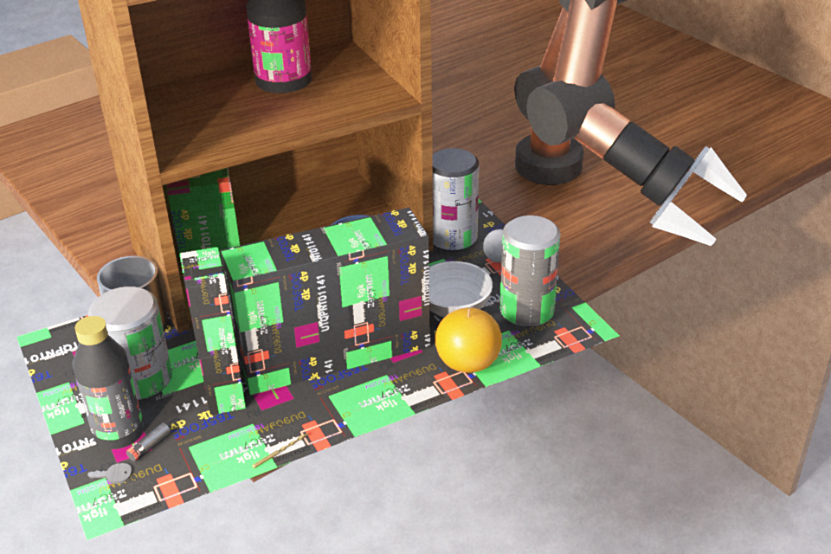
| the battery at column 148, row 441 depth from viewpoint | 45 inches |
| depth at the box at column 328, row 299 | 46 inches |
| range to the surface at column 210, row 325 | 44 inches |
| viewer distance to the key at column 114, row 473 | 44 inches |
